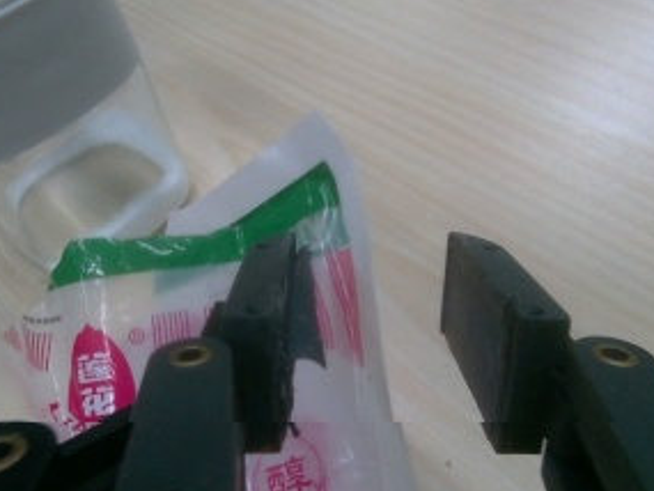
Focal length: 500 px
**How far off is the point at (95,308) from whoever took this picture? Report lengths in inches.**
4.6

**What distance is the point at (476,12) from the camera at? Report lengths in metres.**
0.279

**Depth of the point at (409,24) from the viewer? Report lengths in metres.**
0.278

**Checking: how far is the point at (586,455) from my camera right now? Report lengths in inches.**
2.6

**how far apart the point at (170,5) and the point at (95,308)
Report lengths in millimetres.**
253

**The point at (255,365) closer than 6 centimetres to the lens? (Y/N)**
N

